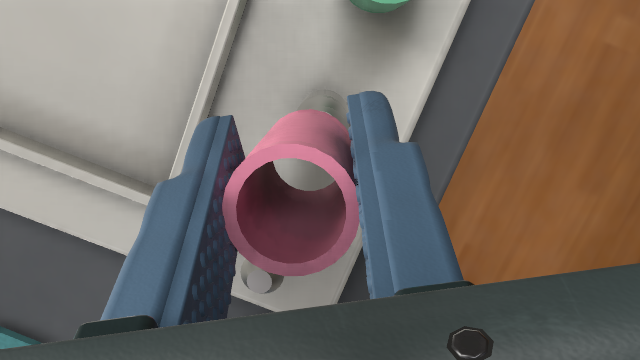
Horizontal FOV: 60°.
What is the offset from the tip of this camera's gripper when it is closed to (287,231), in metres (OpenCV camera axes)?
(-0.002, 0.025, -0.010)

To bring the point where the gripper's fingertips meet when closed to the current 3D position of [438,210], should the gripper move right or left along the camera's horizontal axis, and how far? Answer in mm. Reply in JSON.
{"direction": "right", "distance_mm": 28}

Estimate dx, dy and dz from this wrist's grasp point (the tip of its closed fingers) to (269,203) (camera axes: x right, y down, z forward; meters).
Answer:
(-0.008, 0.019, 0.001)

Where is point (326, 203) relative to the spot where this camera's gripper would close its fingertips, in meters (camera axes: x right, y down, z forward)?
(0.008, 0.019, 0.009)

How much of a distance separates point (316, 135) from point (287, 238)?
0.088 feet

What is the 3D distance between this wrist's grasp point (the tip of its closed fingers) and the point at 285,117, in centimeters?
2.2

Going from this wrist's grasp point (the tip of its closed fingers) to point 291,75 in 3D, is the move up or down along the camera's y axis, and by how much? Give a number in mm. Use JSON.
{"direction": "up", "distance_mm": 34}

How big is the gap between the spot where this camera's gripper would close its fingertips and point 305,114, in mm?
16

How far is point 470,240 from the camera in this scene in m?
1.092

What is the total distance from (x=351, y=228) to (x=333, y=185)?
5.7 centimetres

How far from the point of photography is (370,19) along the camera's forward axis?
0.234 m

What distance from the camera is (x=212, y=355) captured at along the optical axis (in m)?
0.064

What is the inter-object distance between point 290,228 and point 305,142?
1.30 inches

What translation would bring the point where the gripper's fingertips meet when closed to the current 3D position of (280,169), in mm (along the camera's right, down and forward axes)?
(-12, 7, 100)

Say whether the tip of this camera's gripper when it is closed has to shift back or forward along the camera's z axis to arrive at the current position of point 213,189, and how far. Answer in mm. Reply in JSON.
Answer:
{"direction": "back", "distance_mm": 34}

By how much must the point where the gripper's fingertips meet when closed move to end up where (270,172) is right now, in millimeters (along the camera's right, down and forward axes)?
(-9, 10, 19)

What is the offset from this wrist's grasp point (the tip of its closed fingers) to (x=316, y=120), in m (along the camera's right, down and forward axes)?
(0.006, -0.005, 0.002)

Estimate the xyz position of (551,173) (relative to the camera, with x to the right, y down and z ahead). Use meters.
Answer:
(0.441, -0.012, 1.052)

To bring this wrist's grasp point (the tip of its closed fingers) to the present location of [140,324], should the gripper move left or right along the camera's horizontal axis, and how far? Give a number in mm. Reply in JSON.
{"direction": "left", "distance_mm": 20}

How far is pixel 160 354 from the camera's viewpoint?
65 mm
